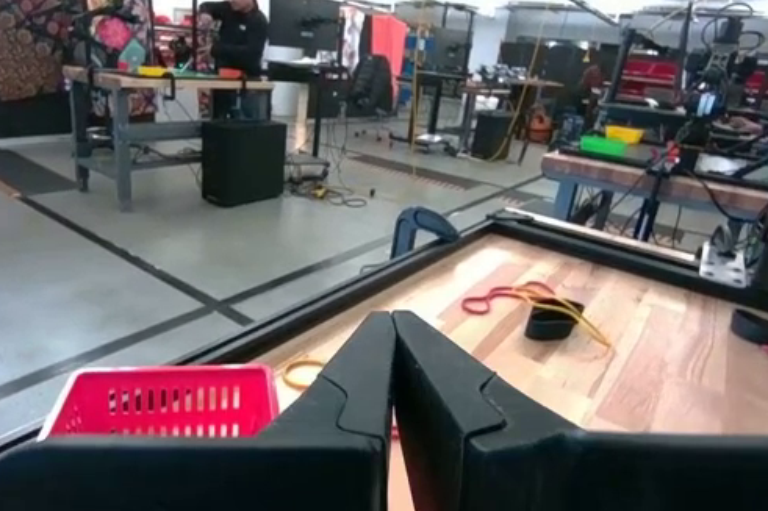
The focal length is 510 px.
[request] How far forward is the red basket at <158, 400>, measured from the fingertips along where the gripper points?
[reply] Something like 146 millimetres.
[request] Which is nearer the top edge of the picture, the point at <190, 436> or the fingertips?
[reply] The fingertips are nearer the top of the picture than the point at <190, 436>.
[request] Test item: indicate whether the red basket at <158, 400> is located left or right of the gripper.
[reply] Should be left.
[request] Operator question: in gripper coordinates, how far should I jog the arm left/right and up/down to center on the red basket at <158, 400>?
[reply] The gripper should go 120 millimetres left and 126 millimetres down.
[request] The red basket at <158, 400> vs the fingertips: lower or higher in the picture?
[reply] The red basket at <158, 400> is lower in the picture.
